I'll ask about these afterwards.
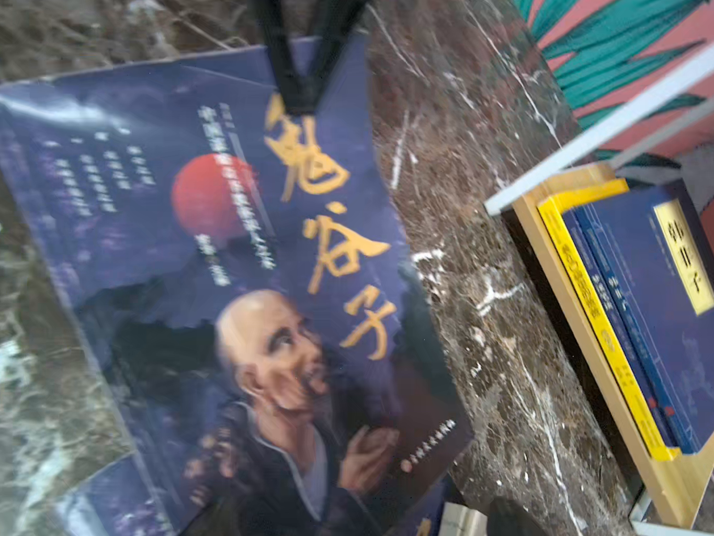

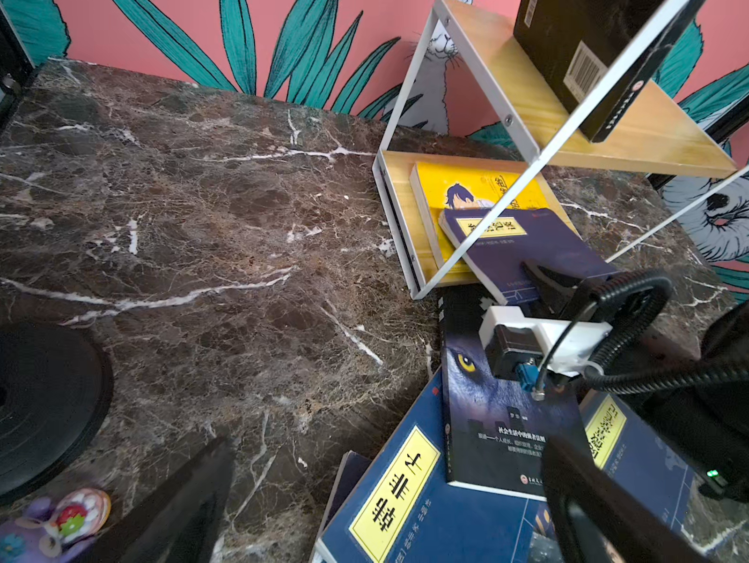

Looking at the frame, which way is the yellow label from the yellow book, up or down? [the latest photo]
Down.

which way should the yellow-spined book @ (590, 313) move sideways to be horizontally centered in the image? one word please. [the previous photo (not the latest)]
Left.

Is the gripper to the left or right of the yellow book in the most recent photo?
Left.

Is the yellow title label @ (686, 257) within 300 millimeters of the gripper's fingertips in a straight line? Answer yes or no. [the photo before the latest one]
No.

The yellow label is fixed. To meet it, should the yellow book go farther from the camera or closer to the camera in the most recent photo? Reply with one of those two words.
Closer.

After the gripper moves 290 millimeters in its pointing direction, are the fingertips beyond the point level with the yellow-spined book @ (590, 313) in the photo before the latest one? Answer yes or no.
Yes.

